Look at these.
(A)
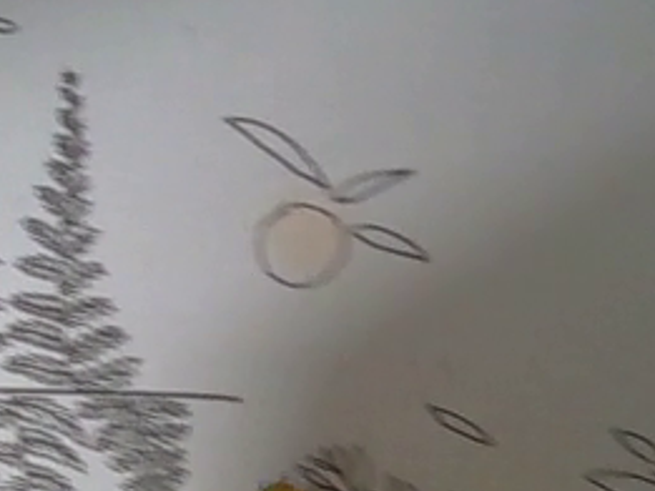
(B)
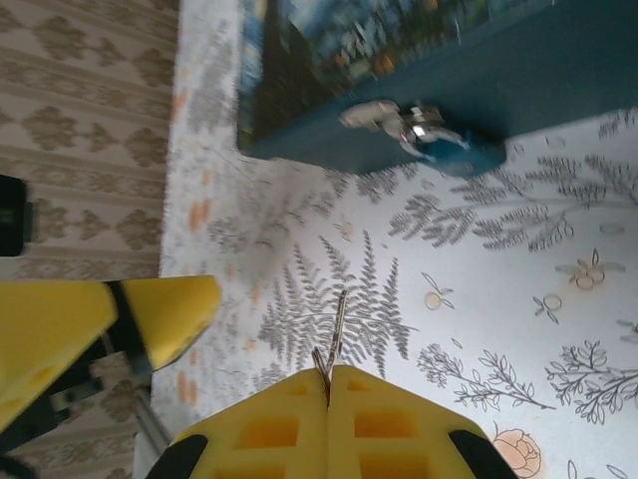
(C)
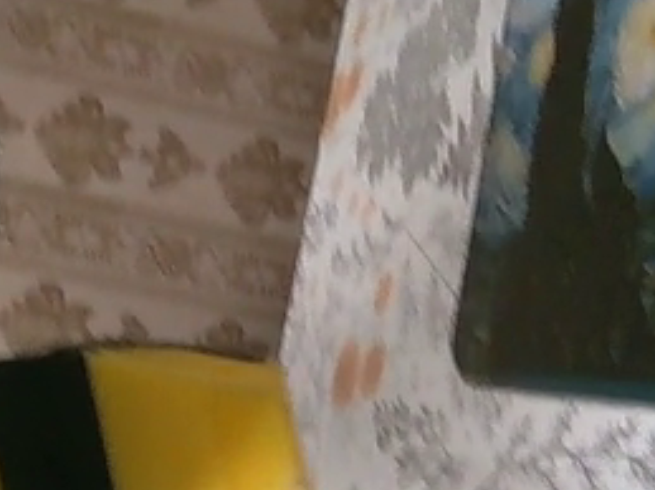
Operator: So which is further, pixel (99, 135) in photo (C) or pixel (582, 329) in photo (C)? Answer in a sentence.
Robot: Pixel (99, 135) in photo (C) sits farther back.
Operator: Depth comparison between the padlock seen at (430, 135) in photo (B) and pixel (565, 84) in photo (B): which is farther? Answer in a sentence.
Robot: The padlock seen at (430, 135) in photo (B) is further away.
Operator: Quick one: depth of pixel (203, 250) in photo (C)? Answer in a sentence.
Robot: The camera is 744mm from pixel (203, 250) in photo (C).
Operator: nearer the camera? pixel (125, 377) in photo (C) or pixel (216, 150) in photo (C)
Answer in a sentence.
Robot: Pixel (125, 377) in photo (C) is closer.
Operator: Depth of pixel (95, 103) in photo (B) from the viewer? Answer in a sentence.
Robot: It's 620mm away.
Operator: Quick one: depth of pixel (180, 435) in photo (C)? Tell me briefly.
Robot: About 180mm from the camera.
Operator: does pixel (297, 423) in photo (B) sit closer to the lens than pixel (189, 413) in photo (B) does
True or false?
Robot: true
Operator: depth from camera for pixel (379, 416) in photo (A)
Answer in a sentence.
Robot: Pixel (379, 416) in photo (A) sits about 89mm away.
